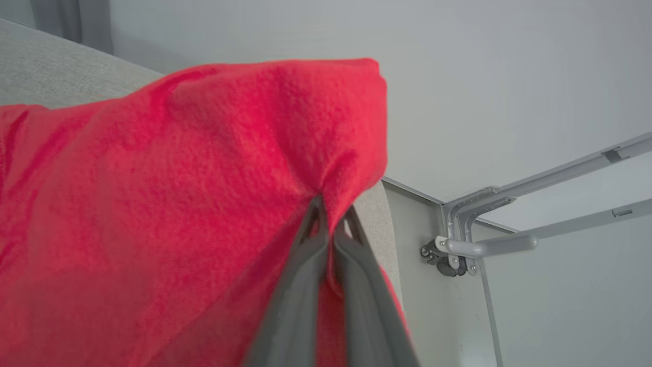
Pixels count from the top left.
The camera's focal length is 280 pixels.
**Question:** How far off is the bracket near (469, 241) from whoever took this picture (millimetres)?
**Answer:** Around 800 millimetres

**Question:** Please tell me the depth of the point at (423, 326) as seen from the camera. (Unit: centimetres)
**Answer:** Around 67.6 centimetres

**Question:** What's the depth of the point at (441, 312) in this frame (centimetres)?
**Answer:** Around 71.9 centimetres

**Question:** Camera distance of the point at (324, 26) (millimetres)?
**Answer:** Around 416 millimetres

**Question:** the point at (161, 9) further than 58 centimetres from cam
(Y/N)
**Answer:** N

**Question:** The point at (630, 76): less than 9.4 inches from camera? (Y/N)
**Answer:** N

